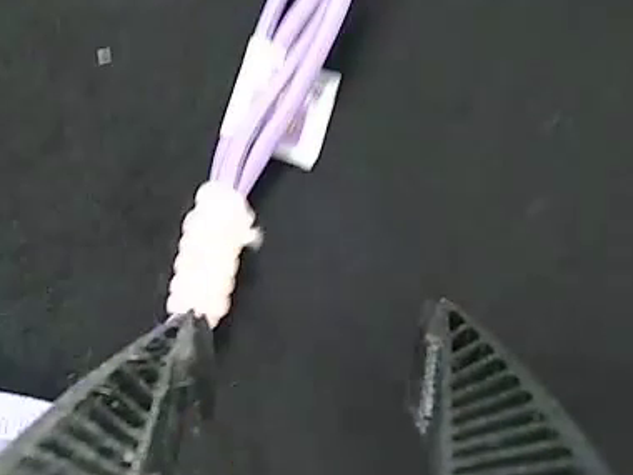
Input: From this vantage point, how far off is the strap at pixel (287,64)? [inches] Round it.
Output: About 8 inches
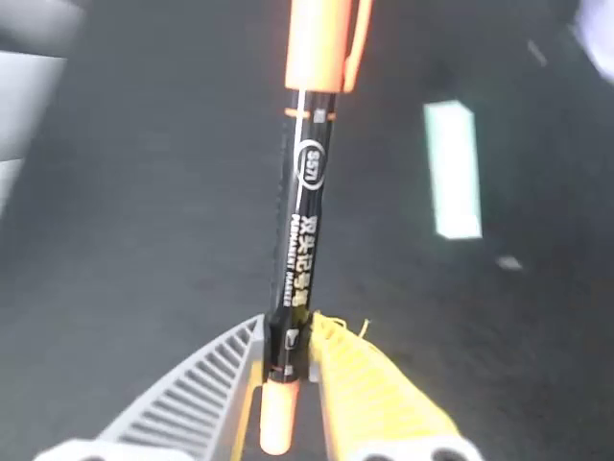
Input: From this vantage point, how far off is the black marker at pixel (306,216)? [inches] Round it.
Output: About 5 inches
